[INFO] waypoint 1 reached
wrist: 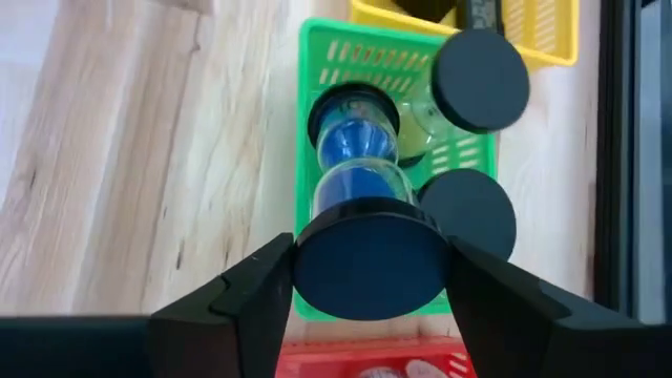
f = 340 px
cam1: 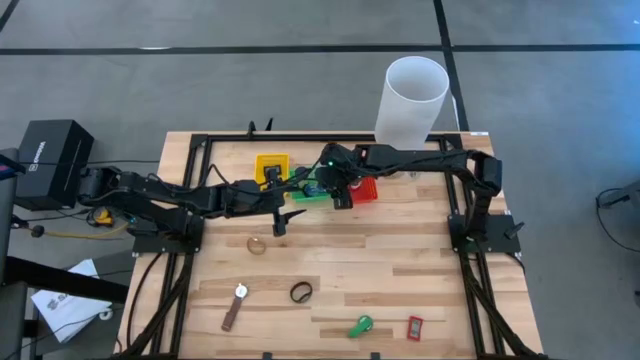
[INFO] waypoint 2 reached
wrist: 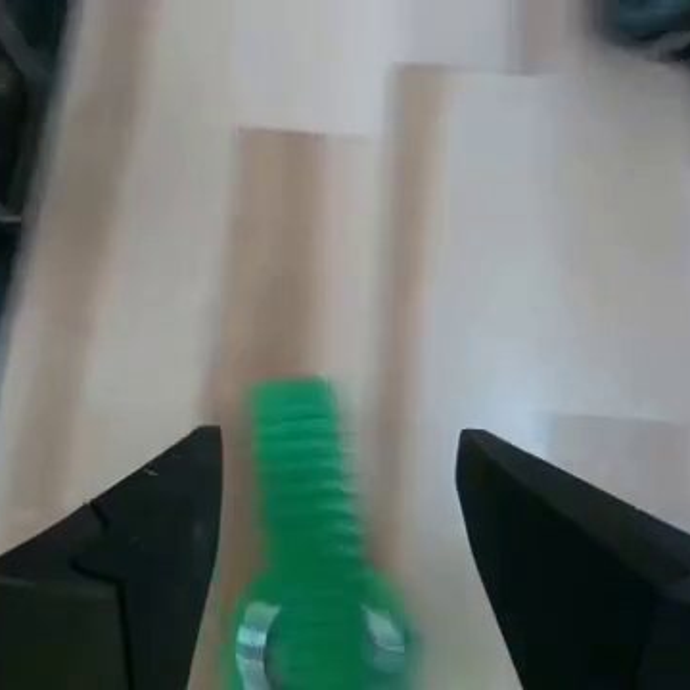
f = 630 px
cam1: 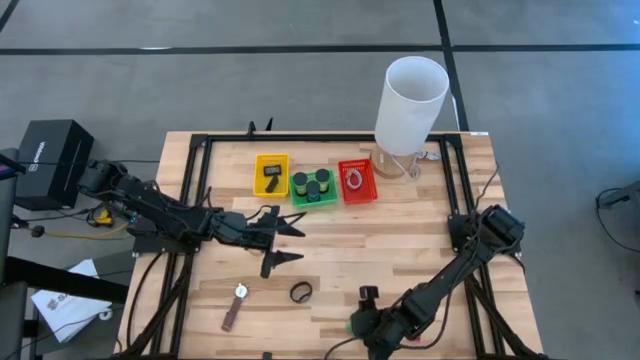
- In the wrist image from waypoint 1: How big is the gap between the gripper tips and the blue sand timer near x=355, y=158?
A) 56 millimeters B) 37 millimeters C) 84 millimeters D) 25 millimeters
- B
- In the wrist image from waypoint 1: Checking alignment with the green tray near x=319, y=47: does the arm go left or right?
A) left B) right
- A
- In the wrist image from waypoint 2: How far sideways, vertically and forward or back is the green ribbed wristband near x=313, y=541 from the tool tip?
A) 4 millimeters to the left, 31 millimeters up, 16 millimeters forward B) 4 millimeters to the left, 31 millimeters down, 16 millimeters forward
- B
